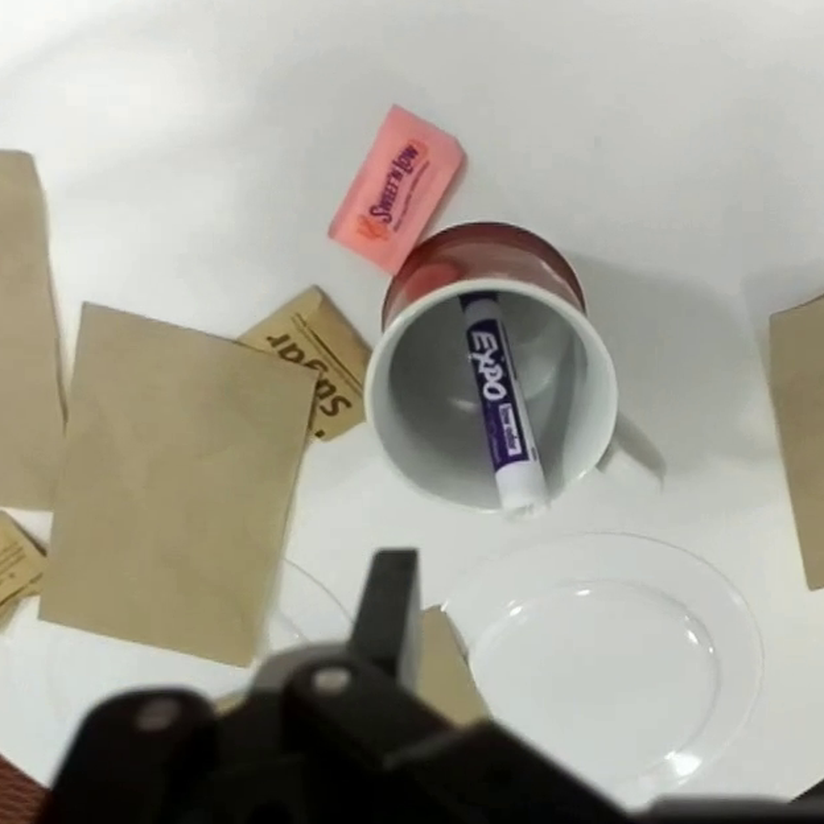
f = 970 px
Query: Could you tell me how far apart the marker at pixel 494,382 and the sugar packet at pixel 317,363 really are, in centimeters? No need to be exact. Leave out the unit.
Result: 10
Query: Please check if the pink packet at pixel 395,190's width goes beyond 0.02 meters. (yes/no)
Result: yes
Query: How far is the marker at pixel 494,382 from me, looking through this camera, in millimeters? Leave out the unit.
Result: 373
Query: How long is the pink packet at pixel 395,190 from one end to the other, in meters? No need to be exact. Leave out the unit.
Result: 0.06
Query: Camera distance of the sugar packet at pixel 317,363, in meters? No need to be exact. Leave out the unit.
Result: 0.43
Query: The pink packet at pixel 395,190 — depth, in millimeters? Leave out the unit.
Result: 397
